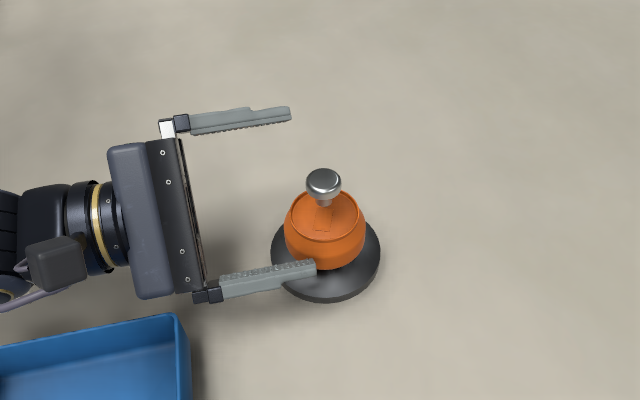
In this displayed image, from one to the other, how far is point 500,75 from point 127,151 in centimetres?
48.0

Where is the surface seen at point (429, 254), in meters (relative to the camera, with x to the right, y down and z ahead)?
(0.100, 0.050, 0.461)

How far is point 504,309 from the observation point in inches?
16.66

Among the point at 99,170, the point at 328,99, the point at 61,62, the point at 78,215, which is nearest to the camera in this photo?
the point at 78,215

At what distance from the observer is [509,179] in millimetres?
520

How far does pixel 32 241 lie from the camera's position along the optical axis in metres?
0.343

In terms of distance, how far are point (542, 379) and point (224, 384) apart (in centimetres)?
24.3

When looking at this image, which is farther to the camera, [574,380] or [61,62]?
[61,62]

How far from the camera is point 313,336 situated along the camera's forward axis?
411 mm

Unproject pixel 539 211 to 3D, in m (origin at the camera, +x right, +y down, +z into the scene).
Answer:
(0.214, 0.011, 0.491)

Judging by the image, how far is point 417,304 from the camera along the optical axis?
1.405ft

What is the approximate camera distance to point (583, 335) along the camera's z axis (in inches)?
16.00

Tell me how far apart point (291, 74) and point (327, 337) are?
1.201 ft

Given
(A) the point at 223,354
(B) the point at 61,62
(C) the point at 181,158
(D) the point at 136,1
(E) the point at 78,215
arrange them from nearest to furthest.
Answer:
1. (E) the point at 78,215
2. (C) the point at 181,158
3. (A) the point at 223,354
4. (B) the point at 61,62
5. (D) the point at 136,1

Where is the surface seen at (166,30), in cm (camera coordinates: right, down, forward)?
(-22.2, -24.5, 72.7)

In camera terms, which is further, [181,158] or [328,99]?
[328,99]

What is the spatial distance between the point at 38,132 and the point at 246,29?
310 mm

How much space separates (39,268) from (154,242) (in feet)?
0.294

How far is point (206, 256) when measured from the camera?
46.6 centimetres

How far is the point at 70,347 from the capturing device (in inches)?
14.89

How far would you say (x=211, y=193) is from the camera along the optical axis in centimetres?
51.7

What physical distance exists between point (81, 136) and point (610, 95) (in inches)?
24.71

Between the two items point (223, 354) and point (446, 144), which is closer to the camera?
point (223, 354)
